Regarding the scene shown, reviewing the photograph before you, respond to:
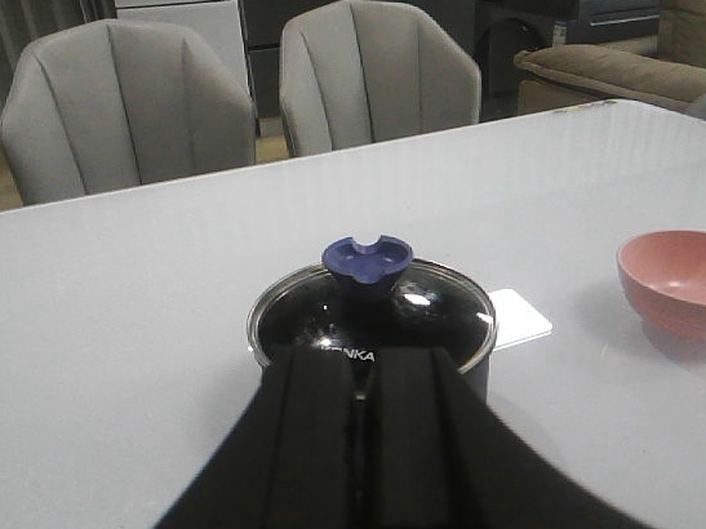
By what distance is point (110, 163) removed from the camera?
1.319 m

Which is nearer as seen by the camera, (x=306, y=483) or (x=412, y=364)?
(x=306, y=483)

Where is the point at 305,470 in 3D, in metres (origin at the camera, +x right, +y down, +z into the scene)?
(-0.006, 0.026, 0.083)

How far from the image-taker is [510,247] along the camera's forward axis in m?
0.694

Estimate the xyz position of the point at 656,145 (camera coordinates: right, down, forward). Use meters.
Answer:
(0.455, -0.179, 0.944)

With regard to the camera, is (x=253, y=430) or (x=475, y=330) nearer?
(x=253, y=430)

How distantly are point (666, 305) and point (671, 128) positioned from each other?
63.6cm

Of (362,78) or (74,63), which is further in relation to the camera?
(362,78)

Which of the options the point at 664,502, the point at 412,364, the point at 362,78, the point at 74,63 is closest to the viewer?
the point at 412,364

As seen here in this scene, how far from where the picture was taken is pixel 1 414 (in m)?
0.512

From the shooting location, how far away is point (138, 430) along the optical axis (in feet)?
1.594

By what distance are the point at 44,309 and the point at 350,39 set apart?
1.015 meters

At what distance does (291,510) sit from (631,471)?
408 millimetres

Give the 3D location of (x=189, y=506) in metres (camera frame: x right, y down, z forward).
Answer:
(-0.019, 0.028, 0.075)

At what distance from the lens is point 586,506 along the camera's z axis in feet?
0.242

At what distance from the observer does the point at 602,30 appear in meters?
2.024

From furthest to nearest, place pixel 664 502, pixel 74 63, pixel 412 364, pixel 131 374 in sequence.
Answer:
1. pixel 74 63
2. pixel 131 374
3. pixel 664 502
4. pixel 412 364

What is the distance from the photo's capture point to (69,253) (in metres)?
0.746

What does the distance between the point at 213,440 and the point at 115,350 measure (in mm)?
161

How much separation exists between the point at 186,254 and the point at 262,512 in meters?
0.677

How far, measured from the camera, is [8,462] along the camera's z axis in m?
0.466

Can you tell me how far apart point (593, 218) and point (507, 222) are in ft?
0.327

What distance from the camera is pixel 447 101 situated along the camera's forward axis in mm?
1449
